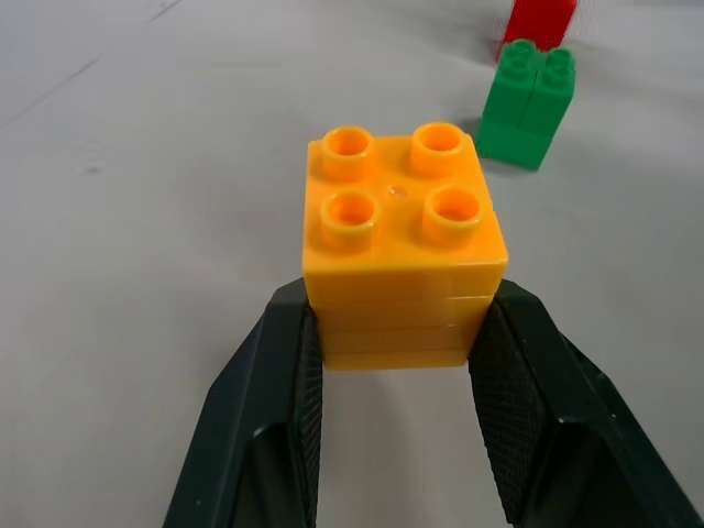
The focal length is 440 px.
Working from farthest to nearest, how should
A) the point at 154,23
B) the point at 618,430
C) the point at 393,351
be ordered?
1. the point at 154,23
2. the point at 393,351
3. the point at 618,430

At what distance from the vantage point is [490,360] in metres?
0.078

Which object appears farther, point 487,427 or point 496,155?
point 496,155

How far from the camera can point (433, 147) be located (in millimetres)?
84

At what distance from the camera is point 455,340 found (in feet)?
0.277

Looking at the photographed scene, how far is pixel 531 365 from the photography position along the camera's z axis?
0.209ft

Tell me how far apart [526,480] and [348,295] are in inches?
1.54

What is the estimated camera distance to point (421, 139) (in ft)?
0.266

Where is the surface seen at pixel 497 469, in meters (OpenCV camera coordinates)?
(0.025, 0.035, 0.074)

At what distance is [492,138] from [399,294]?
13.3 cm

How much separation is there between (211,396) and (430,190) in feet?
0.163

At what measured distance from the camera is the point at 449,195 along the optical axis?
74 mm

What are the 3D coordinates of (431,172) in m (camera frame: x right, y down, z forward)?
(0.014, -0.016, 0.079)

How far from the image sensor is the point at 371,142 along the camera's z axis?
80 millimetres

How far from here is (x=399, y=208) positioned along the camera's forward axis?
7.6cm

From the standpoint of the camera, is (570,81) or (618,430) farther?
(570,81)

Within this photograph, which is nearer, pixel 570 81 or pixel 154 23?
pixel 570 81

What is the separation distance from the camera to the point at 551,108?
0.168 metres

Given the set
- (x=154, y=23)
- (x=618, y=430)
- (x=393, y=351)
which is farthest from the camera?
(x=154, y=23)

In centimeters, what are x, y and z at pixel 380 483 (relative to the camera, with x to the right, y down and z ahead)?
(0.6, 4.9, 9.6)

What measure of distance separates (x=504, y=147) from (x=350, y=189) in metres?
0.134

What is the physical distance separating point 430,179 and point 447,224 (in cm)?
1.5

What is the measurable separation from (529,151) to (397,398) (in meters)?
0.127
